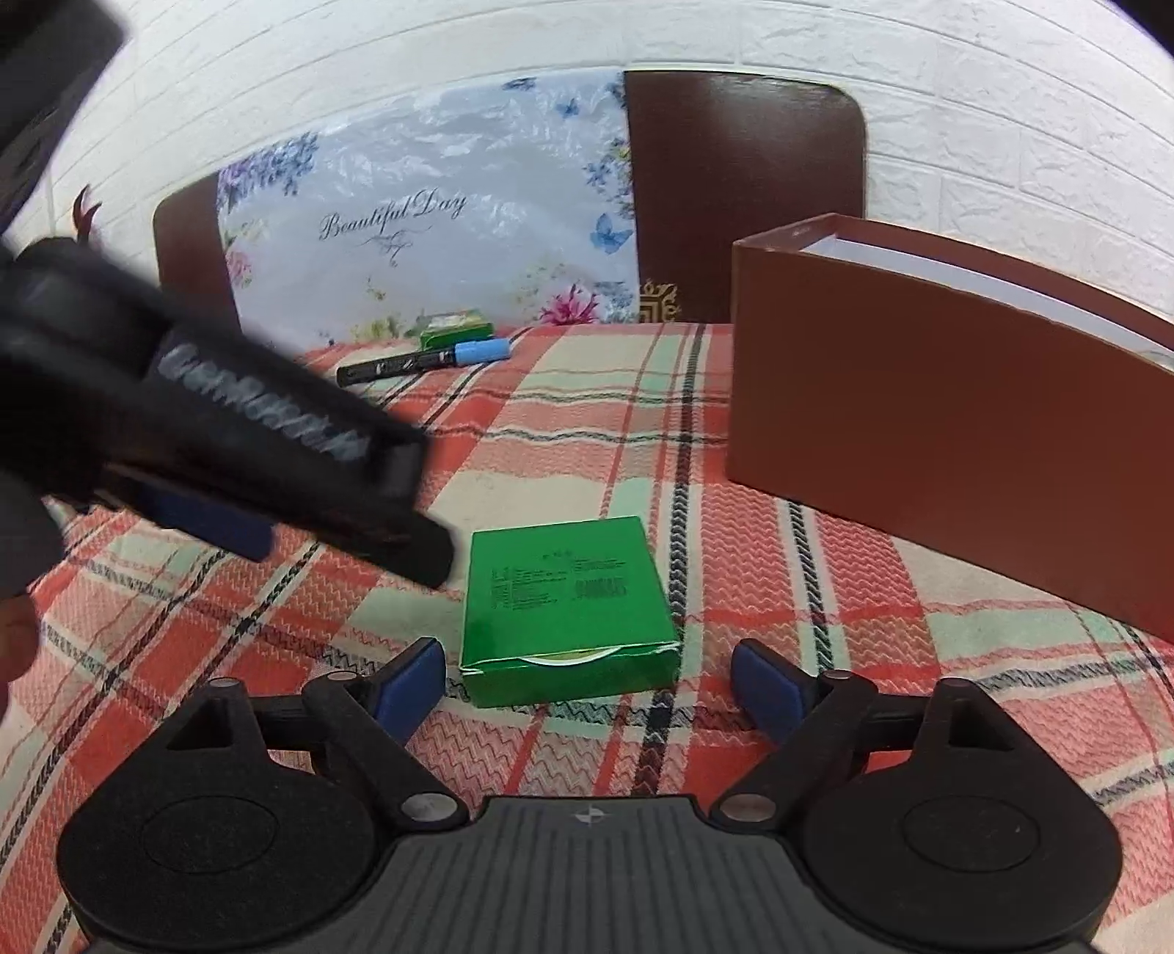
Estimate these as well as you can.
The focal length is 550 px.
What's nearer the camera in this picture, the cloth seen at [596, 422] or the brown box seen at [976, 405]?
The brown box
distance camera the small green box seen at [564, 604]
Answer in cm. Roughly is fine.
15 centimetres
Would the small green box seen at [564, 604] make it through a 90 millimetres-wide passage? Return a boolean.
True
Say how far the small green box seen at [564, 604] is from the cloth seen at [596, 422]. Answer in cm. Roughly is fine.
16 centimetres
